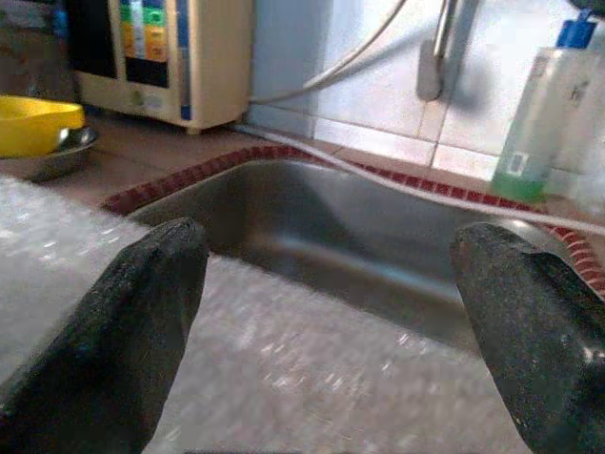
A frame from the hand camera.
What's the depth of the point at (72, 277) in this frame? Roughly 0.190 metres.
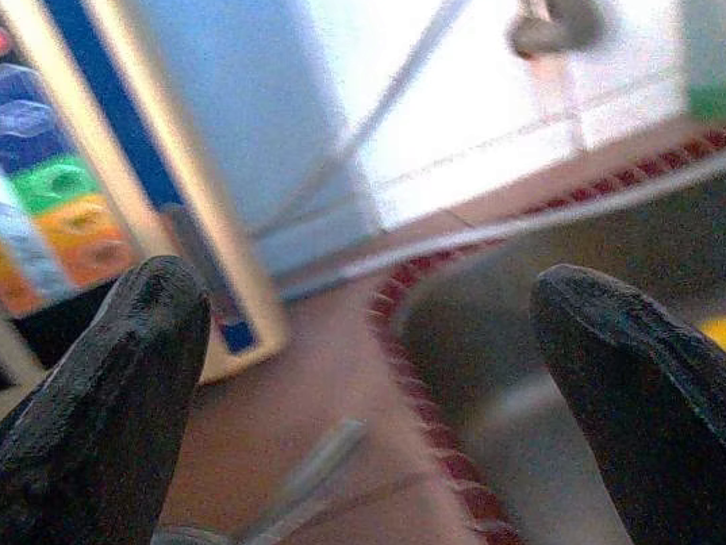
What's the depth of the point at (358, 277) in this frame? Roughly 0.396 metres.
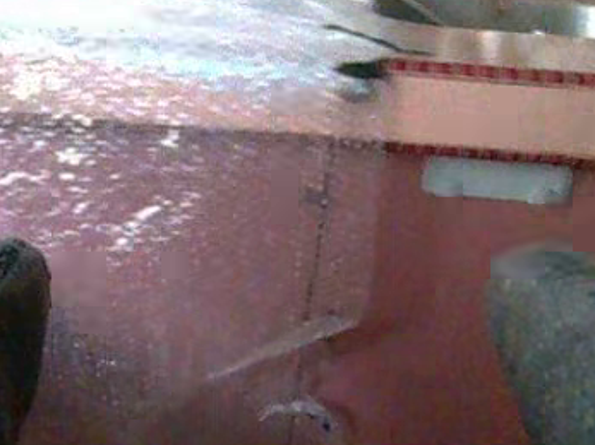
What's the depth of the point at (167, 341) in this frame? Roughly 0.709 metres.
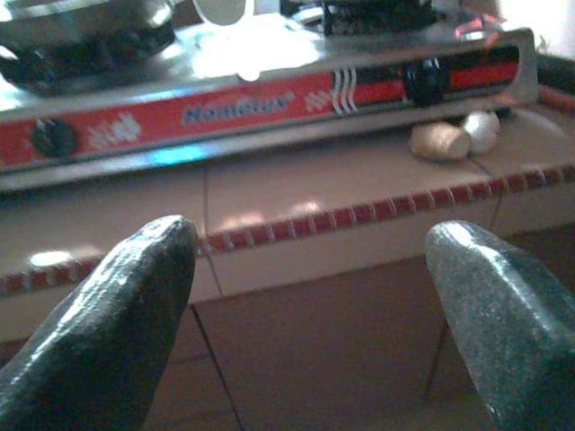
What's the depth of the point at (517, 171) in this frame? Roughly 0.354 metres.
